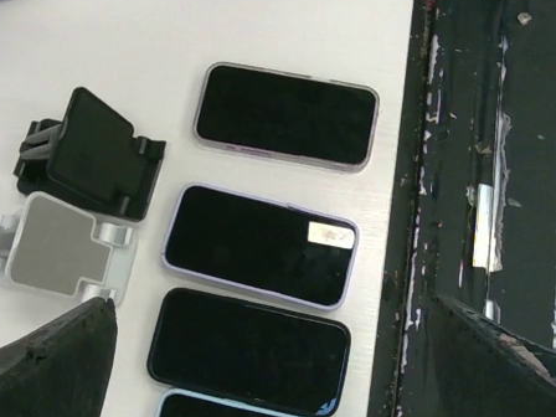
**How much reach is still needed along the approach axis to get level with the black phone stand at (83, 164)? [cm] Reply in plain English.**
In the pointing direction, the distance still to close between the jaws and the black phone stand at (83, 164) is 20.5 cm.

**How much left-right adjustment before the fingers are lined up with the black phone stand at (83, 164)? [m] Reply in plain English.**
Lining my fingers up with the black phone stand at (83, 164) takes a sideways move of 0.134 m left.

